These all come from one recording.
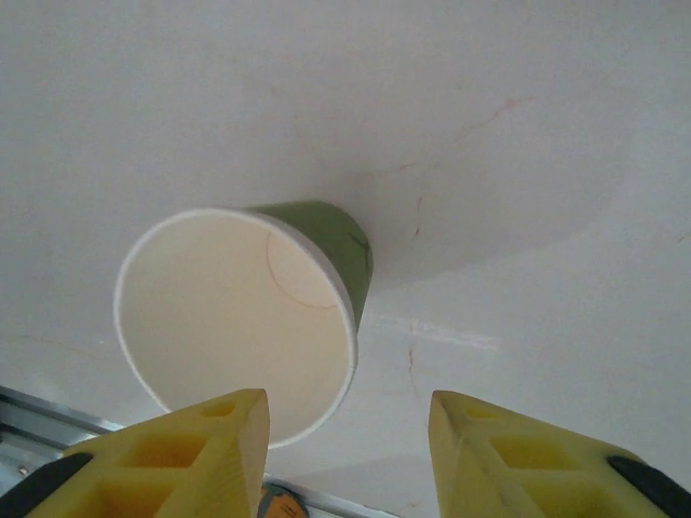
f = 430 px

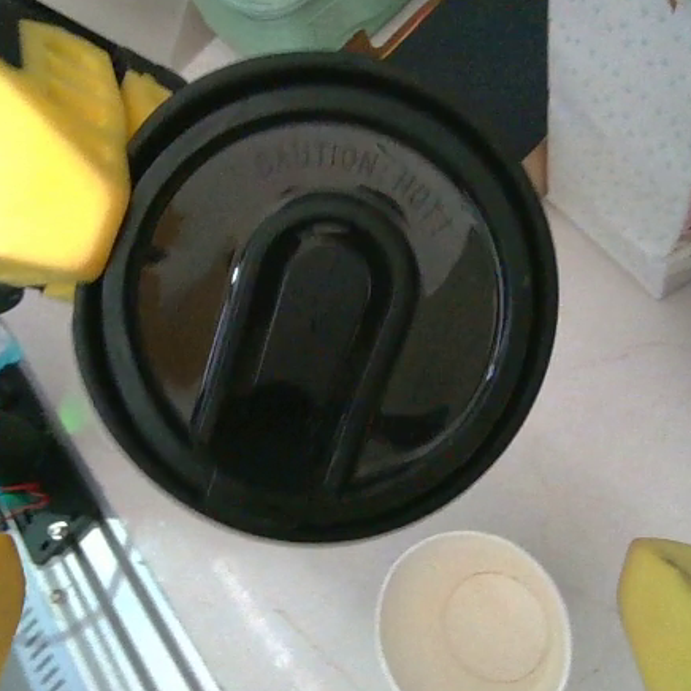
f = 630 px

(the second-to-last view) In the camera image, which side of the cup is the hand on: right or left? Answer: right
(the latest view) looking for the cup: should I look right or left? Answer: right
